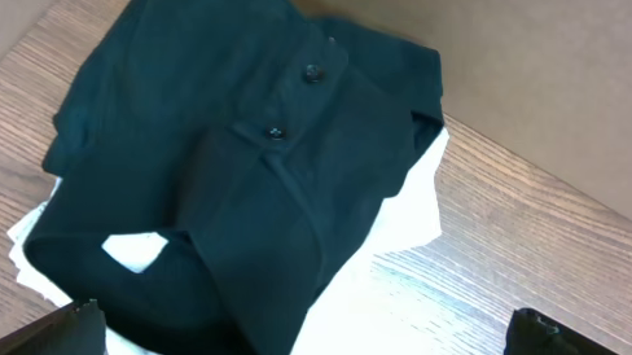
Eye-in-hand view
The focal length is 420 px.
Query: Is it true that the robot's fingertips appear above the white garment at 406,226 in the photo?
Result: No.
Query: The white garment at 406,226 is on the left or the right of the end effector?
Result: Should be right.
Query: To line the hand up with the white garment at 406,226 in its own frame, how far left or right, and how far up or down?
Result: It's 3.0 inches right and 4.3 inches down in the gripper's frame.
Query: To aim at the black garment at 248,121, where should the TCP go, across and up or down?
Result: Approximately 1.2 inches left and 0.0 inches up.
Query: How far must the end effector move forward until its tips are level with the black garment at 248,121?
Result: Looks like 5.5 inches.
